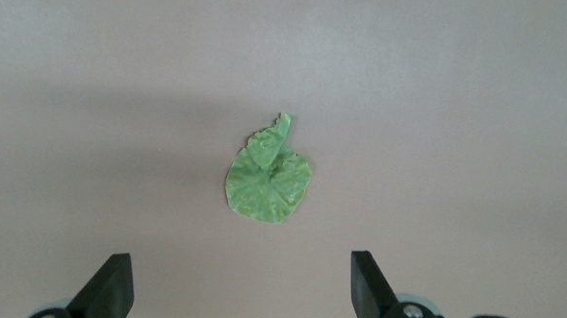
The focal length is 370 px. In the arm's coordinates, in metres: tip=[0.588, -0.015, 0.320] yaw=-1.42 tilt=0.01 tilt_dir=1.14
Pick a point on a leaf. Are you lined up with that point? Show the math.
Leaf: pixel (268, 178)
Spot straight below the gripper: (258, 142)
Error right in the picture: about 0.012 m
Error up in the picture: about -0.048 m
Picture right, in the arm's axes = (cos(yaw), sin(yaw)) = (cos(-1.42), sin(-1.42)) = (0.150, -0.989)
Picture up, in the arm's axes = (-sin(yaw), cos(yaw)) = (0.989, 0.150)
Move = error right * picture right + error up * picture up = 0.012 * (0.150, -0.989) + (-0.048) * (0.989, 0.150) = (-0.046, -0.019) m
Target = tip + move = (0.588, -0.015) + (-0.046, -0.019) = (0.542, -0.034) m
Length of the move = sqrt((-0.046)^2 + (-0.019)^2) = 0.050 m
Lined up (within 0.02 m)? 0.050 >= 0.02, so no
